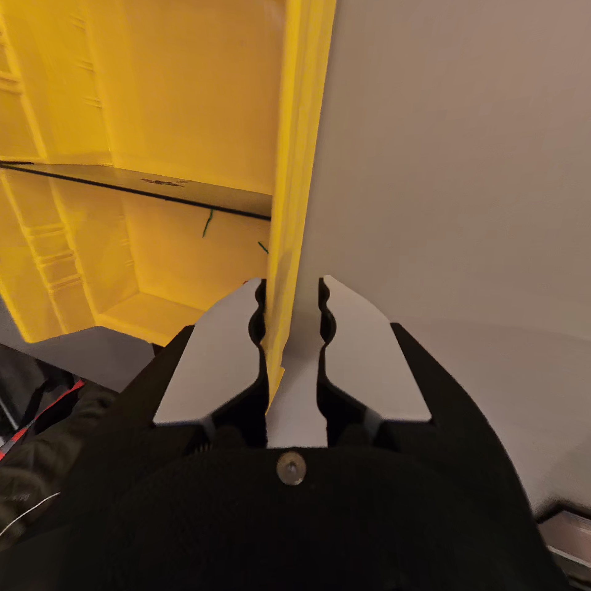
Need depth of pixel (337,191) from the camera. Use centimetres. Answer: Roughly 18.3 cm from the viewpoint.
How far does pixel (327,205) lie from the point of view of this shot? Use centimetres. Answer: It's 18.9 cm away.
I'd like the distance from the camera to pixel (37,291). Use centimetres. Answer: 20.0 cm from the camera.
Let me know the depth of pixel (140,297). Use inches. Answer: 10.8 in, roughly.
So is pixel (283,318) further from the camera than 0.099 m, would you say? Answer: yes
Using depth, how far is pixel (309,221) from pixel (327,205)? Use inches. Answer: 0.8 in
